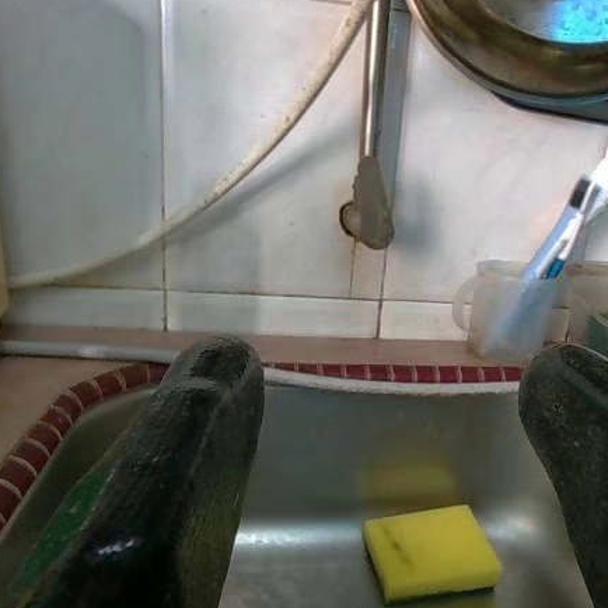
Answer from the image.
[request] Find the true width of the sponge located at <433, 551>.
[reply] Approx. 7 centimeters.
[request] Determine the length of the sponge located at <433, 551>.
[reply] Approx. 10 centimeters.
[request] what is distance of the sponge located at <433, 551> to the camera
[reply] Approx. 45 centimeters.
